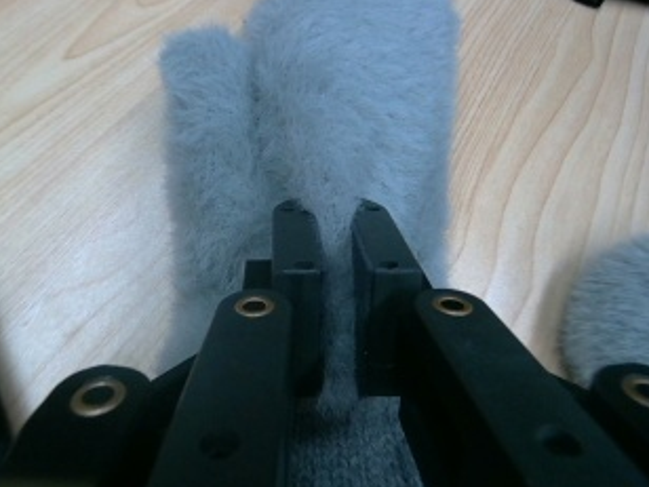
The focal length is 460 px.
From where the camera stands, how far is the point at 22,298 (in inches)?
5.11

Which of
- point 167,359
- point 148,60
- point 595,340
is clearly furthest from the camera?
point 148,60

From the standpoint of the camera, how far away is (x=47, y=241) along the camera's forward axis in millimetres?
138

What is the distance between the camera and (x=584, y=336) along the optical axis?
0.501 feet

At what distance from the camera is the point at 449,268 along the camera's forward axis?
0.536 ft

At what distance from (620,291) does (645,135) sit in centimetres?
9.9

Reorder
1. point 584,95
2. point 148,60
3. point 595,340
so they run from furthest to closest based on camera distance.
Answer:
point 584,95 → point 148,60 → point 595,340

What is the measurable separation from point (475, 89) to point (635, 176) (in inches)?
3.00

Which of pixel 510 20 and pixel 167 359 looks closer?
pixel 167 359

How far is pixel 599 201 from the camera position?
0.191 m

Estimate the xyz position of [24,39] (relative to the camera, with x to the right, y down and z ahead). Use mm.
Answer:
(-115, -78, 167)

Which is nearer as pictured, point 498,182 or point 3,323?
point 3,323

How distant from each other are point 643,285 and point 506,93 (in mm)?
98

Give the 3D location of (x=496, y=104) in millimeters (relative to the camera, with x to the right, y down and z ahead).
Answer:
(73, -60, 201)

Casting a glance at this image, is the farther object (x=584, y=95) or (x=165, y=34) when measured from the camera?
(x=584, y=95)

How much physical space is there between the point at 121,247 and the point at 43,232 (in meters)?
0.025

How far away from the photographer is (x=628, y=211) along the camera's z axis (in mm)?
191

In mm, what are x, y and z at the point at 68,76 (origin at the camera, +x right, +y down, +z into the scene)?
(-96, -62, 164)

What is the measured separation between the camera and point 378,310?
8.5 cm

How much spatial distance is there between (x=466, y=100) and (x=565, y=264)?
7.8 cm

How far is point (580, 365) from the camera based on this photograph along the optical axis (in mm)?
150

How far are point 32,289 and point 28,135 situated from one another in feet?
0.187

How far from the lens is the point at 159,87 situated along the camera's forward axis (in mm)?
170
